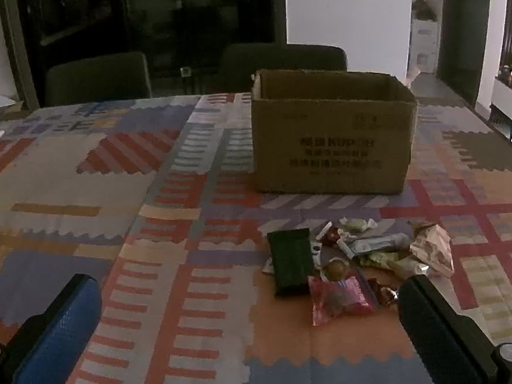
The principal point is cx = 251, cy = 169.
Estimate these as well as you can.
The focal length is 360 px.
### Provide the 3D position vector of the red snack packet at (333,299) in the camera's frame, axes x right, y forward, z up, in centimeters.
(8.7, 35.0, -12.7)

